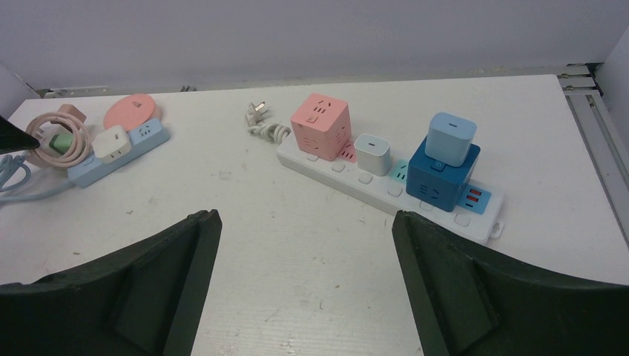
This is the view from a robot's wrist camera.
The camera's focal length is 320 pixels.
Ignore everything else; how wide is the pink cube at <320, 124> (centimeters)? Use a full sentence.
The pink cube at <320, 124> measures 8.7 centimeters across.
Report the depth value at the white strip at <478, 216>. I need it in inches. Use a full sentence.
From the lens, the white strip at <478, 216> is about 14.3 inches away.
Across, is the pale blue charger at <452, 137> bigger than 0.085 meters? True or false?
false
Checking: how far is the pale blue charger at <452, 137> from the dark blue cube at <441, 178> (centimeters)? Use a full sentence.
Between the pale blue charger at <452, 137> and the dark blue cube at <441, 178>, the distance is 4.5 centimeters.
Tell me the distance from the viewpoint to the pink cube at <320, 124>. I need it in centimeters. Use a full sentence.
In camera coordinates, the pink cube at <320, 124> has a depth of 41.3 centimeters.
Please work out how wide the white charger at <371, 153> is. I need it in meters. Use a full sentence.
The physical width of the white charger at <371, 153> comes out to 0.047 meters.
